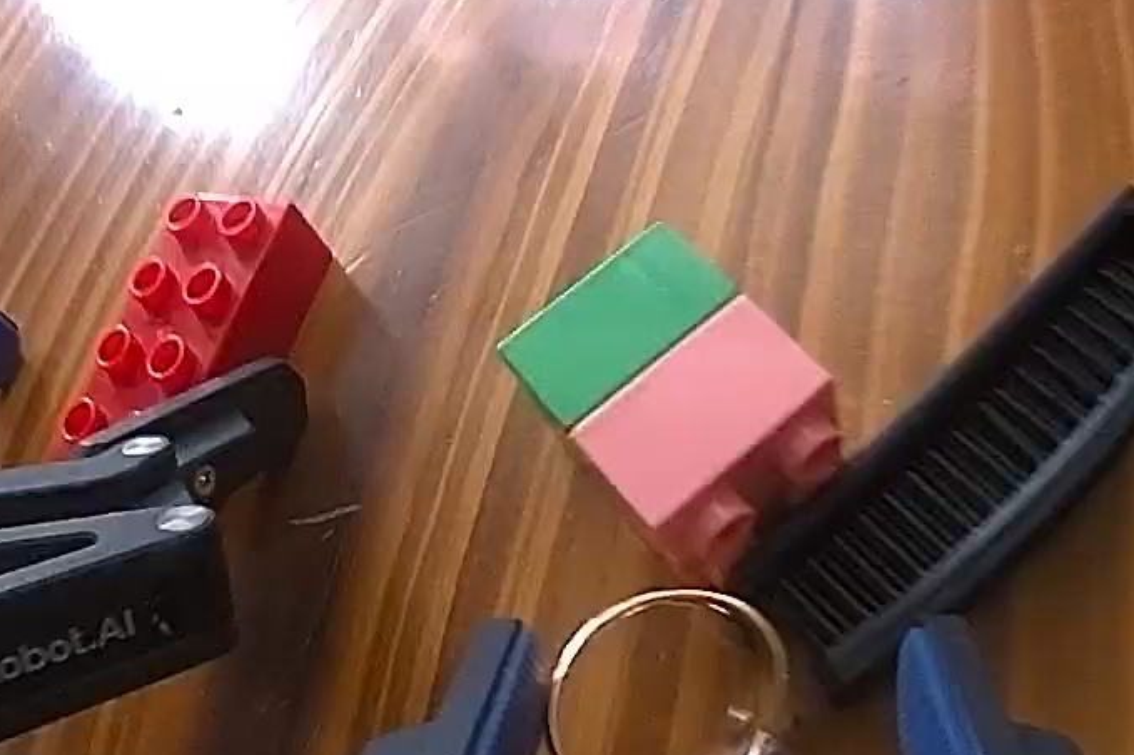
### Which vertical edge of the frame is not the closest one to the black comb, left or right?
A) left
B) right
A)

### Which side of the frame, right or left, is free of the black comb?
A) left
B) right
A)

